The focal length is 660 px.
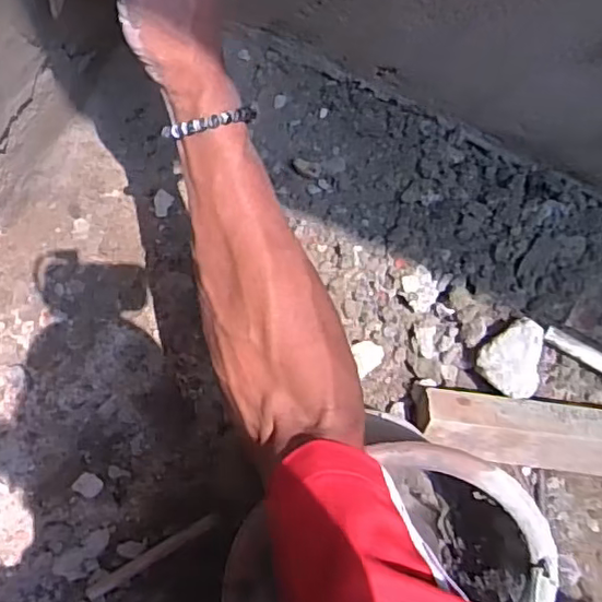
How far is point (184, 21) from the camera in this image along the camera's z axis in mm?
373

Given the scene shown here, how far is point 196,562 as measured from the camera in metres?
0.66

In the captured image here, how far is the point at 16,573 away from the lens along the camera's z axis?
0.62 metres

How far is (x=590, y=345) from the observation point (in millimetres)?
726

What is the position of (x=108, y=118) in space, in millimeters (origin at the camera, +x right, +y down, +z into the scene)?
(-195, -185, 640)

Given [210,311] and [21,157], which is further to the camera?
[21,157]

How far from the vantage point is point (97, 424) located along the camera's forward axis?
644 mm

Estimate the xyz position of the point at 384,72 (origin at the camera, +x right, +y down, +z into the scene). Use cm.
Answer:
(7.7, -21.7, 62.7)

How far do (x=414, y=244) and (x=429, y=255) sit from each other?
0.079 feet

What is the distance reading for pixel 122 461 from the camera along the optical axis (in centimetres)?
64.4

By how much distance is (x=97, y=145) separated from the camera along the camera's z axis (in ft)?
2.10

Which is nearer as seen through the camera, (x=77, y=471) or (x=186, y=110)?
(x=186, y=110)

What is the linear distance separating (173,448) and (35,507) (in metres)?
0.15

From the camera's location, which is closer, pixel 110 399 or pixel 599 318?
pixel 110 399

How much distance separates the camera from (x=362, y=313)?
2.245 ft

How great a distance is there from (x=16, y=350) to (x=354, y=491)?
0.43 metres

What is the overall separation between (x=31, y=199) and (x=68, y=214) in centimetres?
4.0

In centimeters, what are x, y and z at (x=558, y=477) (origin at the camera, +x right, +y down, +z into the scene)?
(25.8, 17.8, 71.8)

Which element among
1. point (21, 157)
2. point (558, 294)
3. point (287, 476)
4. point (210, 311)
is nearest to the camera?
point (287, 476)

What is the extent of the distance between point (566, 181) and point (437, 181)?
0.13m

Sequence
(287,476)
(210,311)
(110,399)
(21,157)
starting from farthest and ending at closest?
(110,399), (21,157), (210,311), (287,476)

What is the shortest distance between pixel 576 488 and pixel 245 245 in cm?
50.4

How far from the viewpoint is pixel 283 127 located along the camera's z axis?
0.68 meters
